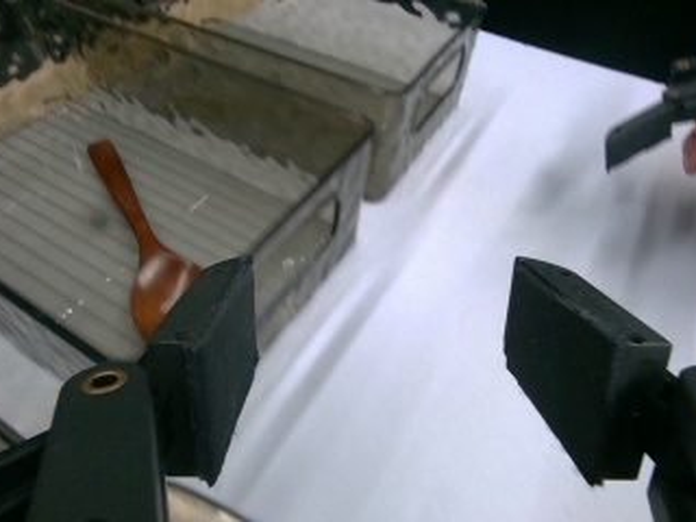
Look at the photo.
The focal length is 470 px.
- What distance separates the brown wooden spoon at column 142, row 251 from the camera? Reply in plain English.
- Roughly 23.8 cm from the viewpoint.
- distance camera the surface at column 242, row 449
Reply in plain English.
- It's 19.4 cm away.
- In this picture, how far from the camera is the surface at column 503, row 175? Reply in plain English.
- Roughly 32.5 cm.
- Depth estimate for the surface at column 277, row 185, please. Reply in plain English.
- Around 28.3 cm.
- How far does the surface at column 227, row 68 lie from the point of view of this shot? Reply in plain English.
- 24.5 cm from the camera.
- What's the depth to the surface at column 44, row 92? Reply in plain English.
- Depth: 32.2 cm.
- What depth does the camera see the surface at column 325, row 181 at? Reply in plain English.
- Around 19.0 cm.
